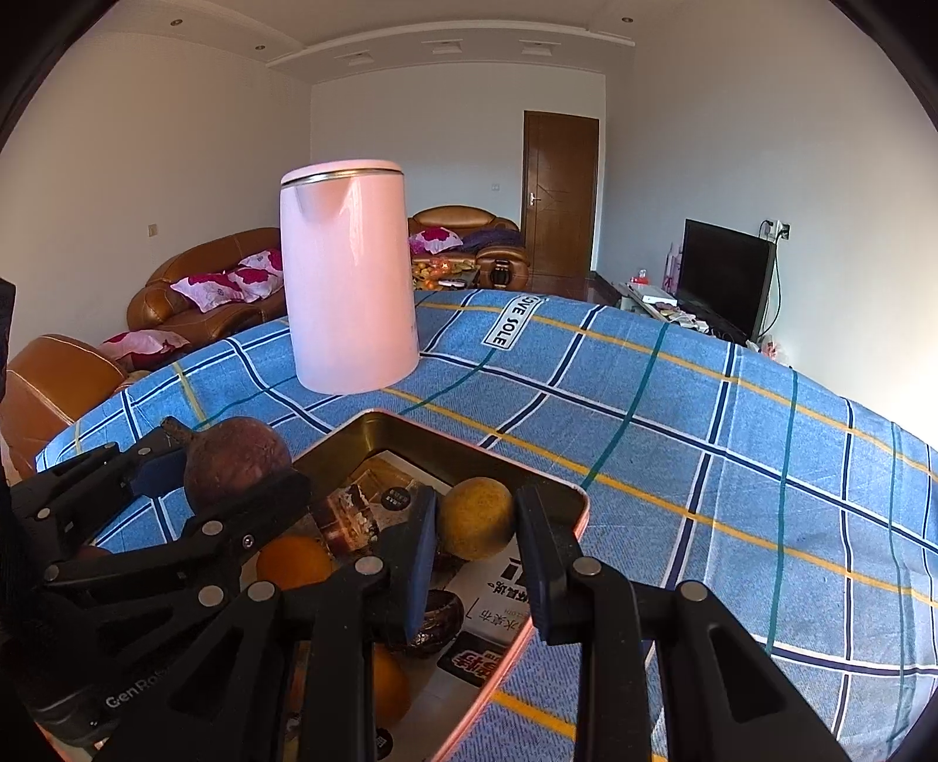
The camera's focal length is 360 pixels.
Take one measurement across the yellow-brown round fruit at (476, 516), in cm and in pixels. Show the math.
Physical size ≈ 2.7 cm
Endpoints: (476, 477), (476, 560)
Size in pixels = 560 - 477 = 83 px
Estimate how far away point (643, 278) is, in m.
2.083
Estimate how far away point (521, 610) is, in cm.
15.1
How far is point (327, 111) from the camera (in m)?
2.992
